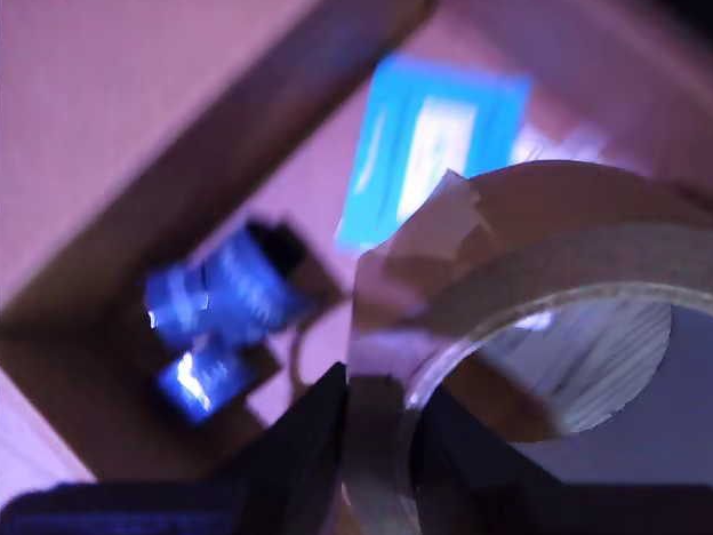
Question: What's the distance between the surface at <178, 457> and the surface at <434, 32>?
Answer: Approximately 198 mm

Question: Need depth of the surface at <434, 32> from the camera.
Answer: Approximately 225 mm

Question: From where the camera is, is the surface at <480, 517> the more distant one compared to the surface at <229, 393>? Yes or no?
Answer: No

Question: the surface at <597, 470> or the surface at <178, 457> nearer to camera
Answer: The surface at <597, 470>

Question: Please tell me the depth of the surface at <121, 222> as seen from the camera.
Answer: Approximately 168 mm

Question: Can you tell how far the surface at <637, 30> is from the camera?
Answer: Approximately 158 mm

